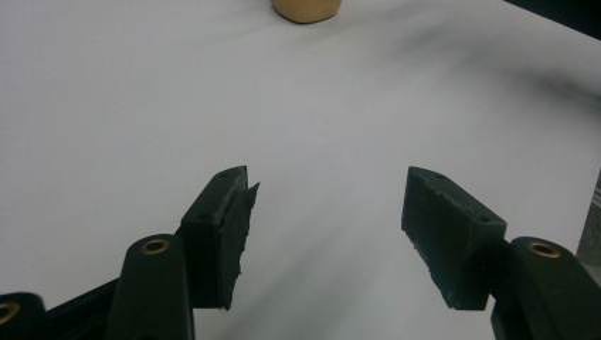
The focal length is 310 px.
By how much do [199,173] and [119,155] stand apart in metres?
0.055

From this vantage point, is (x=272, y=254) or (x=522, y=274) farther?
(x=272, y=254)

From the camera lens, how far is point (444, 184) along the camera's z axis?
0.292 feet

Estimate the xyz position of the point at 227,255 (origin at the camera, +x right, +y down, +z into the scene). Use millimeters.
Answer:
(-18, 21, 77)

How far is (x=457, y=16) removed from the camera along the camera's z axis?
1.351ft

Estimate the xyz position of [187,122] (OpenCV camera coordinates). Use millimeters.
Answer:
(-85, -36, 231)

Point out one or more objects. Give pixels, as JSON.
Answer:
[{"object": "pot", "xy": [305, 7]}]

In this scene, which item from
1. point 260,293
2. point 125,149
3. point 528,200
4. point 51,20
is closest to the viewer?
point 260,293

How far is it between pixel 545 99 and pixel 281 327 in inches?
13.87

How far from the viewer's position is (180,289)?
56mm

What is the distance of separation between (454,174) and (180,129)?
0.212 meters

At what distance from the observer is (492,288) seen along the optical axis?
0.072 meters

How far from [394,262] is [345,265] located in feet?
0.105

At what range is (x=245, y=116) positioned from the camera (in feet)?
0.799

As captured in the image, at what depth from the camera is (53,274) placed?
0.515ft

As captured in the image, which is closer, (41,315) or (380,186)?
(41,315)

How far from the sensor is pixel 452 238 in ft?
0.256

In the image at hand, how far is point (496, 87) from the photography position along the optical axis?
1.063 ft
